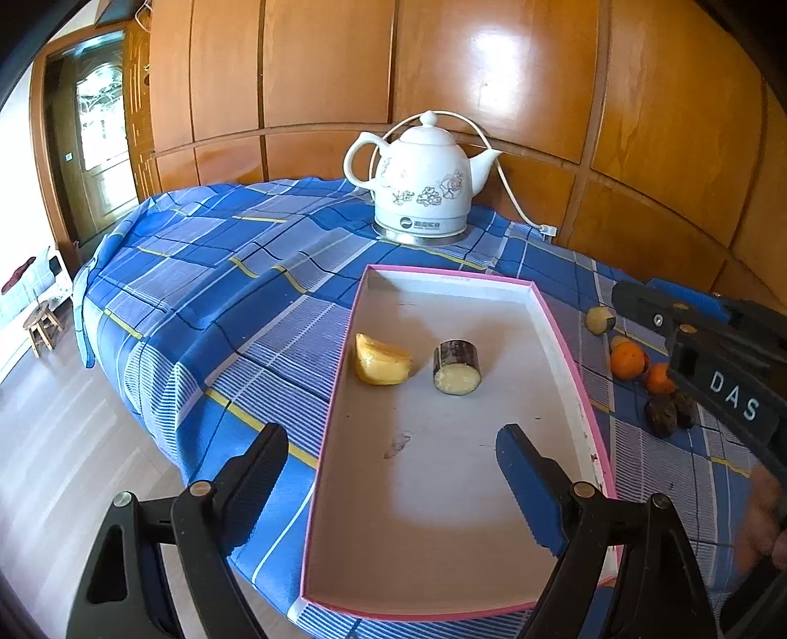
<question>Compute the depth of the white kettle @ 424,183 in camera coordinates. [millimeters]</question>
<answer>Approx. 365 millimeters.</answer>
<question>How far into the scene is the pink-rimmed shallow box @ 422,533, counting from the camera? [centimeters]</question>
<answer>Approx. 15.6 centimeters.</answer>
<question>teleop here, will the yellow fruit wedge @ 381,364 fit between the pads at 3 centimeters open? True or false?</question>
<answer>False.</answer>
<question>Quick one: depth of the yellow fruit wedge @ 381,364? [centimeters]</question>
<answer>Approx. 22.1 centimeters.</answer>
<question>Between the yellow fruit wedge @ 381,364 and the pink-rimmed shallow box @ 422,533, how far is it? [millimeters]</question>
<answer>Approx. 121 millimeters.</answer>
